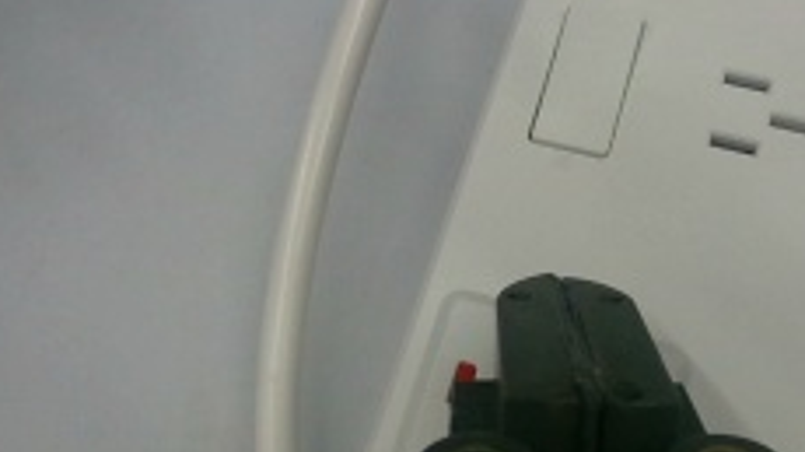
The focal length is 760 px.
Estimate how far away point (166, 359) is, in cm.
14.3
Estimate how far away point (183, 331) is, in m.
0.145
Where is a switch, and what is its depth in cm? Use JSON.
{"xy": [579, 113], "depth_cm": 12.9}
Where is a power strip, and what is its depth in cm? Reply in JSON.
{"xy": [733, 162], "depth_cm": 12.5}
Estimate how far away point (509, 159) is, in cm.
12.7
